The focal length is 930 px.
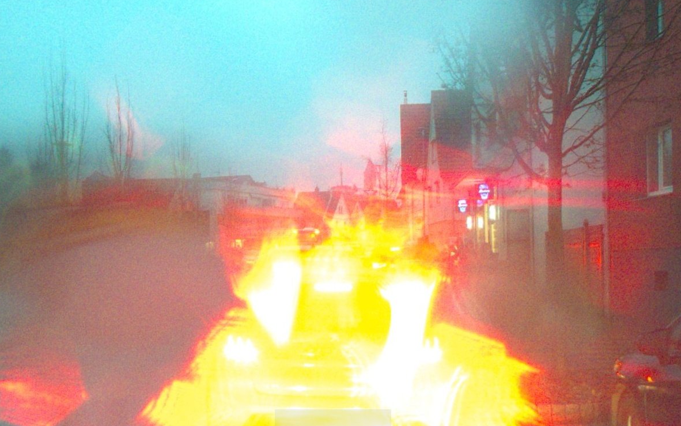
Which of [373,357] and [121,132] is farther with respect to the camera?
[121,132]

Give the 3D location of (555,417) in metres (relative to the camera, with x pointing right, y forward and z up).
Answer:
(1.95, 8.40, -1.77)

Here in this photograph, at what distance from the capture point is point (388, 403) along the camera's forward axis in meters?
5.84

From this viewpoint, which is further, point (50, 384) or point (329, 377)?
point (50, 384)

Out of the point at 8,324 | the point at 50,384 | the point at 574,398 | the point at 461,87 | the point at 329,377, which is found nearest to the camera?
the point at 329,377

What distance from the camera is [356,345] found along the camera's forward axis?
5.90 m

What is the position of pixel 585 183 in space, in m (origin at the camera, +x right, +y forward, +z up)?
(6.33, 24.20, 0.71)

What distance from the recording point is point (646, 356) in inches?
226

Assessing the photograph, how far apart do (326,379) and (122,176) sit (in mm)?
26154

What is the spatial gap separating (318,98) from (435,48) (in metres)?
4.91

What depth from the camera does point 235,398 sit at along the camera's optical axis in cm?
591

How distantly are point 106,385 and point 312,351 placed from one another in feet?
18.5

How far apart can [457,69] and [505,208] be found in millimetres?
20017

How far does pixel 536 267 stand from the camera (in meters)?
24.4

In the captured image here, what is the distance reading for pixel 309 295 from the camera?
6166 millimetres

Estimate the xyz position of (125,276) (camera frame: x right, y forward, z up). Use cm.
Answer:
(-648, 2799, -183)

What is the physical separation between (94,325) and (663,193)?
1151 cm

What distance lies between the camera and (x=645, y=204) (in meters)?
16.8

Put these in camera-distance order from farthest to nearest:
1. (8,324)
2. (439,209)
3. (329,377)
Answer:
(439,209) → (8,324) → (329,377)

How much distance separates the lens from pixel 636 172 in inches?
682

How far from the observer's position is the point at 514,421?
8.46 meters

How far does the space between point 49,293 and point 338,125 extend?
1590 centimetres

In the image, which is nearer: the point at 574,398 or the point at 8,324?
the point at 574,398
